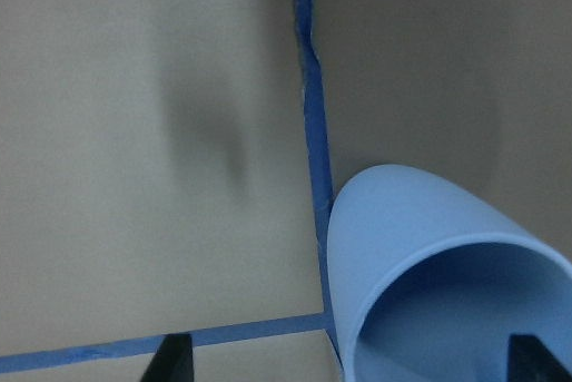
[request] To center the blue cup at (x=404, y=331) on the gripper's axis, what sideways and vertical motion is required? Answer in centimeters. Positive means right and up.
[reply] (2.9, -2.3)
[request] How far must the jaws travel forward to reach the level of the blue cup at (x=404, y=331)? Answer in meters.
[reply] 0.061
